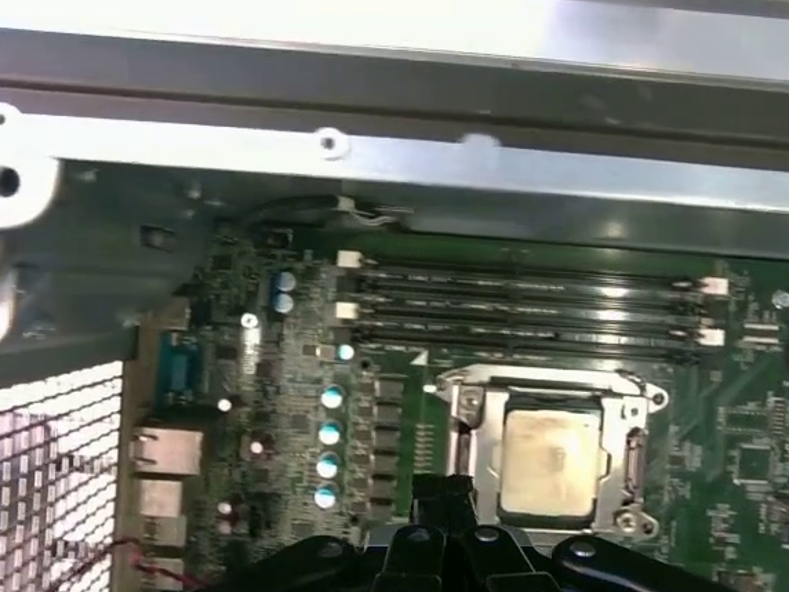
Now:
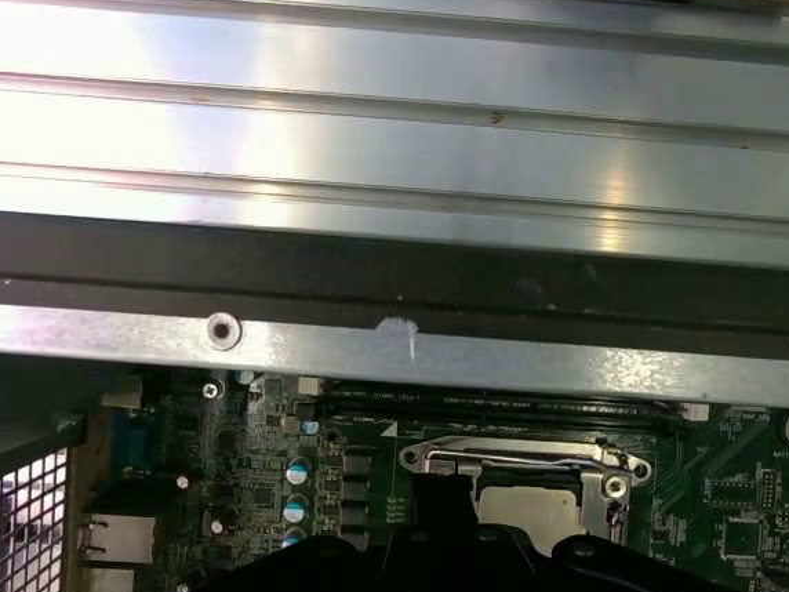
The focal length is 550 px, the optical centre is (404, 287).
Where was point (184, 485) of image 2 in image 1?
[225, 407]
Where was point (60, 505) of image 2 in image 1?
[116, 414]
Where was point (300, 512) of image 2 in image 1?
[335, 435]
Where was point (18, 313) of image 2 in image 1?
[153, 129]
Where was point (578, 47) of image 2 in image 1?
[596, 2]
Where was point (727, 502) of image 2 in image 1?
[740, 429]
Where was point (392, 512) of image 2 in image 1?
[422, 437]
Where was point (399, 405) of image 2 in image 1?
[429, 334]
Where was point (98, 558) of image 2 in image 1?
[149, 469]
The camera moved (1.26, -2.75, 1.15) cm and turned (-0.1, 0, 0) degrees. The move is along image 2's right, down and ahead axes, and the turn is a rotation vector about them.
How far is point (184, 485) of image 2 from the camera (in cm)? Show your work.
Same point in image 1: (225, 407)
Lens distortion: small
With the camera's turn undone = (225, 407) rotated by (0.1, 0, 0) degrees = (225, 406)
Parallax in y = 406 - 485 = -79 px
Pixels from centre = 406 - 287 = 119 px
Depth = (focal length × move down - pixels from centre × move ahead) / parallax = (550 × (-2.75) - 119 × 1.15) / (-79) = (-1512.5 - 136.85) / (-79) = -1649.35 / (-79) = 20.9 cm
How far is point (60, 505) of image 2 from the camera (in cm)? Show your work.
Same point in image 1: (116, 414)
Lens distortion: small
With the camera's turn undone = (116, 414) rotated by (0.1, 0, 0) degrees = (116, 413)
Parallax in y = 413 - 505 = -92 px
Pixels from centre = 413 - 287 = 126 px
Depth = (focal length × move down - pixels from centre × move ahead) / parallax = (550 × (-2.75) - 126 × 1.15) / (-92) = (-1512.5 - 144.9) / (-92) = -1657.4 / (-92) = 18.0 cm
